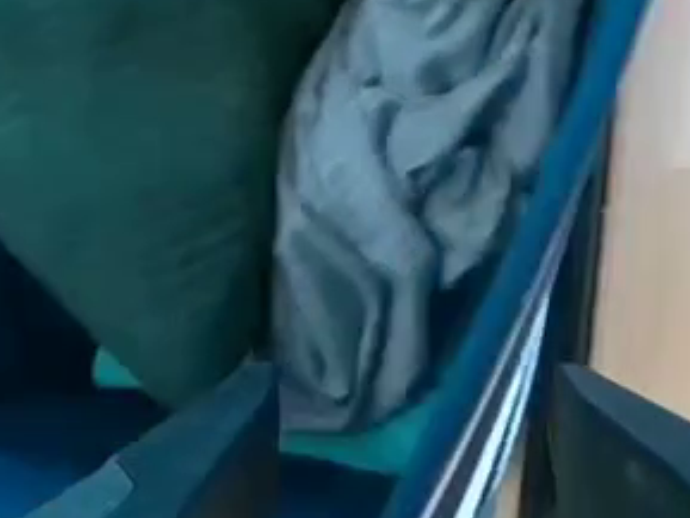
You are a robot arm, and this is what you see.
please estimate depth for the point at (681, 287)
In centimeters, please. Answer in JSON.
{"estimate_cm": 33.4}
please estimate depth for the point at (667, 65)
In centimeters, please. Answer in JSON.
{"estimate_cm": 35.8}
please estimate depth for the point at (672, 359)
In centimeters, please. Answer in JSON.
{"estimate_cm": 33.1}
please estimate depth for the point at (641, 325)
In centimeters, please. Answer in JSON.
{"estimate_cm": 34.1}
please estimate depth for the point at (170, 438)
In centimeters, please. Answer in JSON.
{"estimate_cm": 7.9}
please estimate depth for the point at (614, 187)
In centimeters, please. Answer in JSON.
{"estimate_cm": 36.1}
